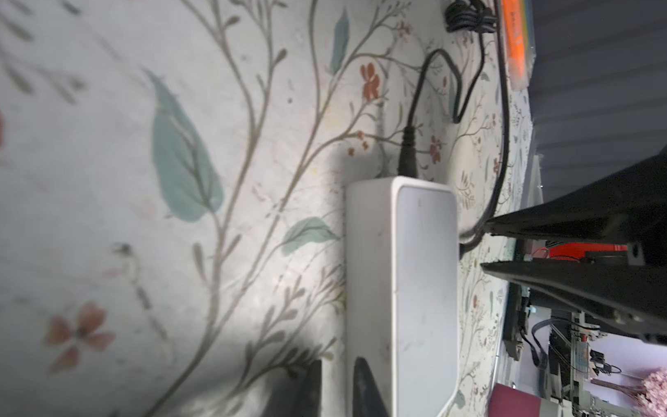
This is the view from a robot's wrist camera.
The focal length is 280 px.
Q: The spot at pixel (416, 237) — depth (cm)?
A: The spot at pixel (416, 237) sits about 10.8 centimetres away.
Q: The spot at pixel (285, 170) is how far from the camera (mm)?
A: 90 millimetres or so.
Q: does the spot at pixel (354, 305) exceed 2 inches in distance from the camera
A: yep
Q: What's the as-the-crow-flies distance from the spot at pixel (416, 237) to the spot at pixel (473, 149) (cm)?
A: It's about 17.4 centimetres.
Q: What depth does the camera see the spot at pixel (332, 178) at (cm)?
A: Approximately 10.5 centimetres.
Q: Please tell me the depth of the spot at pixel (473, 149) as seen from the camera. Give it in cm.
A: 24.3 centimetres.
